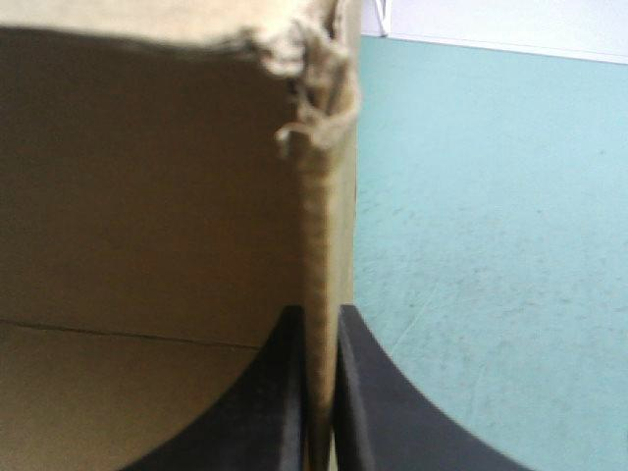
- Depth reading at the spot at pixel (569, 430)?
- About 23.4 centimeters
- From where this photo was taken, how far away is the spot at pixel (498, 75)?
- About 45.3 centimeters
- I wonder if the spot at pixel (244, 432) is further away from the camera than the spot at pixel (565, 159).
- Nope
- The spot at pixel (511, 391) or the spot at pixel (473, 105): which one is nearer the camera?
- The spot at pixel (511, 391)
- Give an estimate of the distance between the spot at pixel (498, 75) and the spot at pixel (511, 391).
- About 30.8 centimeters
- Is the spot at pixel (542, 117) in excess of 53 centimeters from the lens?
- Nope
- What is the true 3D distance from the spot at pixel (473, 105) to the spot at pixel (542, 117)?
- About 5.6 centimeters
